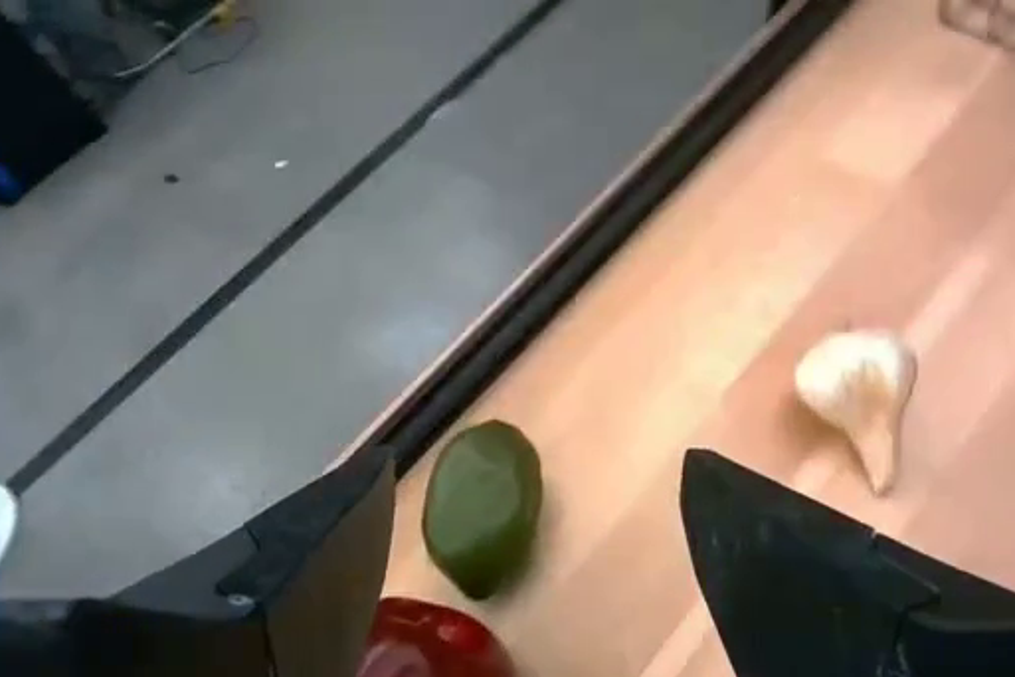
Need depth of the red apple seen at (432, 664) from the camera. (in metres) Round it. about 0.22 m
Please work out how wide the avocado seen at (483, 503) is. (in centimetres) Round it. about 5 cm
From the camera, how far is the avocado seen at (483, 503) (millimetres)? about 265 mm
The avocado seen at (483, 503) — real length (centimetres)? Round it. about 8 cm
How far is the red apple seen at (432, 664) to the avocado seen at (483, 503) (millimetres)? about 66 mm
